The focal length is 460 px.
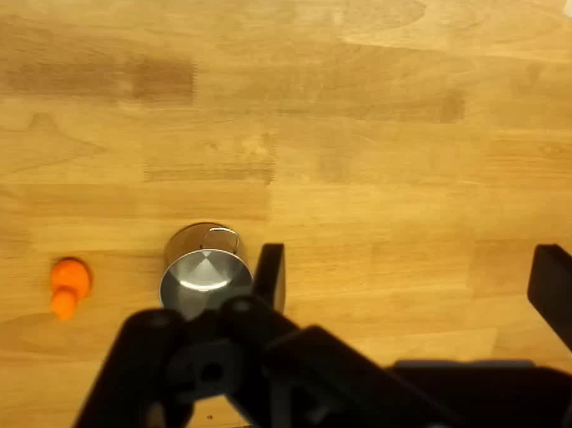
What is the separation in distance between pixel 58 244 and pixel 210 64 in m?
0.246

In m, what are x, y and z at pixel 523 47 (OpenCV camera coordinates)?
(0.259, -0.183, 0.484)

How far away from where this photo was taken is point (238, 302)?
0.382ft

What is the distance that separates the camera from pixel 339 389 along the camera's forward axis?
8.0 centimetres

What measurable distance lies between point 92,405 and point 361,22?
438mm

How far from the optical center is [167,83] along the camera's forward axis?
0.446m

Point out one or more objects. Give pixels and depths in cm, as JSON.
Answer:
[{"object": "orange rubber duck", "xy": [70, 281], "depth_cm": 48.7}, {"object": "pot", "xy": [203, 274], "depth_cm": 52.6}, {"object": "worktop", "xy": [369, 190], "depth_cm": 53.0}]

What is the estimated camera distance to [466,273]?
609 millimetres

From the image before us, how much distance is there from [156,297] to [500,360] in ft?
1.712

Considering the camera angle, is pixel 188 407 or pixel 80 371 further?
pixel 80 371

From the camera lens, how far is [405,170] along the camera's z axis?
0.526 meters

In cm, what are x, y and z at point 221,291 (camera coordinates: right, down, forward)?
(-7.4, 8.9, 54.0)

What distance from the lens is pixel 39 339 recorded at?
548 millimetres

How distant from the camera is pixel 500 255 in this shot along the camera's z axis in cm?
60.6

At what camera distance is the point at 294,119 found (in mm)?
480

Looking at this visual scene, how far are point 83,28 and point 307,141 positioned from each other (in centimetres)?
23.0

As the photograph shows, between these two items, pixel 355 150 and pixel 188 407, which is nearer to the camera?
pixel 188 407

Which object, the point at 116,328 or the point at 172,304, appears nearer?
the point at 172,304
